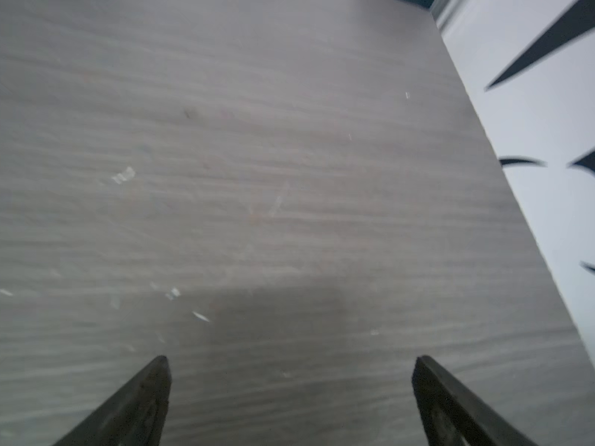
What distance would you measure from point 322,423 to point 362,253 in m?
0.10

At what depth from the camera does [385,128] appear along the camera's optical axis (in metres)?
0.24

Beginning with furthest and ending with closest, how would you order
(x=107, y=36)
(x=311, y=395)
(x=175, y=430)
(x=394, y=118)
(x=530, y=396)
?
(x=394, y=118) → (x=107, y=36) → (x=530, y=396) → (x=311, y=395) → (x=175, y=430)

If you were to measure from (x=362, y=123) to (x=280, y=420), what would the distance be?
220 millimetres

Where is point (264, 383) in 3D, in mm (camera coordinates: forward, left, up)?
(126, 17, -76)

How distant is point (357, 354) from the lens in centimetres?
14.5

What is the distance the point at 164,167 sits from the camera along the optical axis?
6.24 inches

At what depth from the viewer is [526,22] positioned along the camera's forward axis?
1.037 ft

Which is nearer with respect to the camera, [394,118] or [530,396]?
[530,396]

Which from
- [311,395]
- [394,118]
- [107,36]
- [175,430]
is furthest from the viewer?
[394,118]

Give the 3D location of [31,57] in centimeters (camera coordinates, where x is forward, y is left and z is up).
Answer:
(16.4, 17.7, 10.3)

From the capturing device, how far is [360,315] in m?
0.16

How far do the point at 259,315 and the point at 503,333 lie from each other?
0.585 feet

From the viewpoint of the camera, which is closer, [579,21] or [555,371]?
[555,371]

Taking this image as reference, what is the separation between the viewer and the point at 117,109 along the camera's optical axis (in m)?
0.17

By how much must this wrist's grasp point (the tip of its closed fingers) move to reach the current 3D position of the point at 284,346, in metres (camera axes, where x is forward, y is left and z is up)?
(0.042, 0.005, -0.012)

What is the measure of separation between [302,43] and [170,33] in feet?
0.41

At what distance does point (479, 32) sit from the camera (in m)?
0.38

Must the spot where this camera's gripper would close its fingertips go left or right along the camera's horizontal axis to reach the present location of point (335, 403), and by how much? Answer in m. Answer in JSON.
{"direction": "right", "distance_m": 0.022}

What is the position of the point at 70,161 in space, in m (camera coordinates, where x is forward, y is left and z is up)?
(0.144, 0.132, 0.034)

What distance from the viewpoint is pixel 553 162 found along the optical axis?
0.28m

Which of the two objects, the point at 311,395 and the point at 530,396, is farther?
the point at 530,396

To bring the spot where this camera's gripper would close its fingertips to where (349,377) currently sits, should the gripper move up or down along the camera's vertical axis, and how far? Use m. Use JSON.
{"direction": "down", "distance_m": 0.029}

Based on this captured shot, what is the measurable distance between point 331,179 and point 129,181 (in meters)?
0.14

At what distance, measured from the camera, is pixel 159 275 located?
0.13m

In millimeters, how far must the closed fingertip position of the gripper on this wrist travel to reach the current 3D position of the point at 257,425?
48

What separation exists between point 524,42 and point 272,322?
43.3 cm
